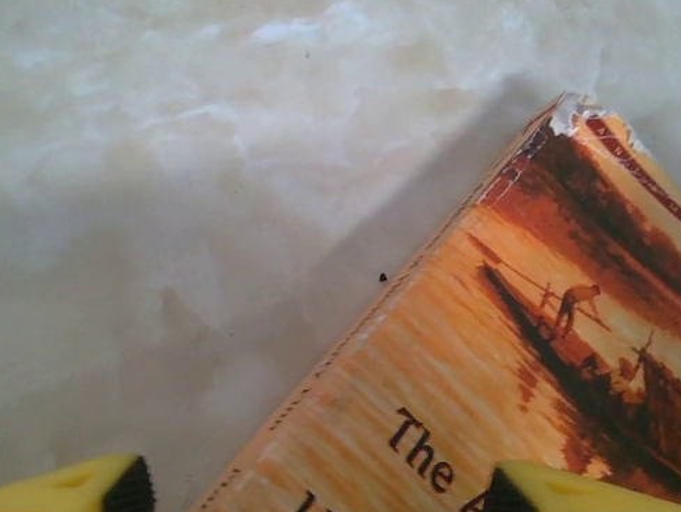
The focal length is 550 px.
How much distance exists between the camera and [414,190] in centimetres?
14.8

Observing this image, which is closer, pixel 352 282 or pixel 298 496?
pixel 298 496

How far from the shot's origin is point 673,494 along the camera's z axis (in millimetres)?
120

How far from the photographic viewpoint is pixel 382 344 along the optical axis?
0.109 m

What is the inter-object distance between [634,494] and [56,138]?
0.125m

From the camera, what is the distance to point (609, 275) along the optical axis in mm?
133

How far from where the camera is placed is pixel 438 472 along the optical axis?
0.343ft

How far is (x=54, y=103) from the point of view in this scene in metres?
0.117

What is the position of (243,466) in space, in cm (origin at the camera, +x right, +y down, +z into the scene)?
(-1.7, 3.8, 9.5)

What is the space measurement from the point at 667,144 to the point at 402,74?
0.105m

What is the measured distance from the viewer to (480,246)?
4.87 inches

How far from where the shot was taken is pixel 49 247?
10.8 cm

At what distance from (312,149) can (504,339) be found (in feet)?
0.214

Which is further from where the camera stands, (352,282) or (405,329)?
(352,282)

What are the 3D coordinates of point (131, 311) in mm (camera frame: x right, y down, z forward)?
(-43, 12, 111)

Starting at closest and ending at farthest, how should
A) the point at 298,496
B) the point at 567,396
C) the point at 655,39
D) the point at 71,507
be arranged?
the point at 71,507 → the point at 298,496 → the point at 567,396 → the point at 655,39

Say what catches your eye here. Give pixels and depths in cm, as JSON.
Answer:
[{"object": "orange book", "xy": [545, 365], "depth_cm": 12.0}]

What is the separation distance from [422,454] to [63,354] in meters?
0.073
